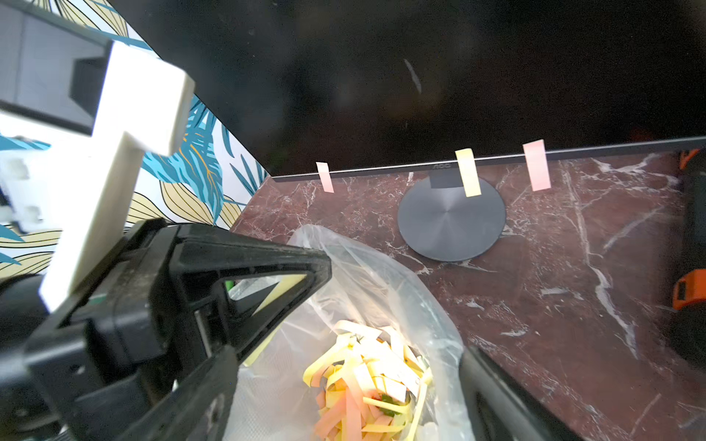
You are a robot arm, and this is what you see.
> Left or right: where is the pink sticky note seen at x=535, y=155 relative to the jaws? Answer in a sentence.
Relative to the gripper, the pink sticky note seen at x=535, y=155 is on the right.
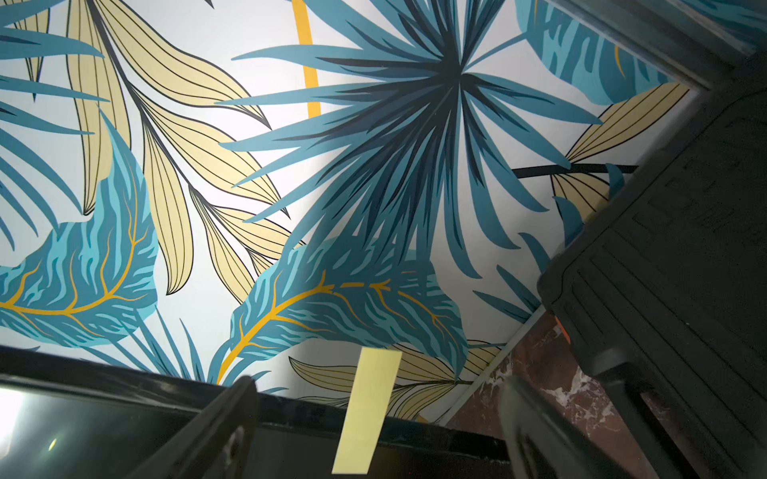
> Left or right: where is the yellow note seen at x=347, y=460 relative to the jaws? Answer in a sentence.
Relative to the gripper, the yellow note seen at x=347, y=460 is on the left.
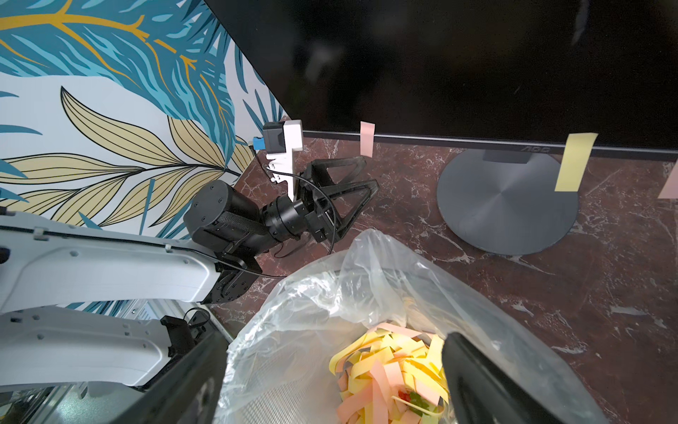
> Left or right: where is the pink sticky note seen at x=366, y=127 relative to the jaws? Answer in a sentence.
Relative to the gripper, the pink sticky note seen at x=366, y=127 is on the right.
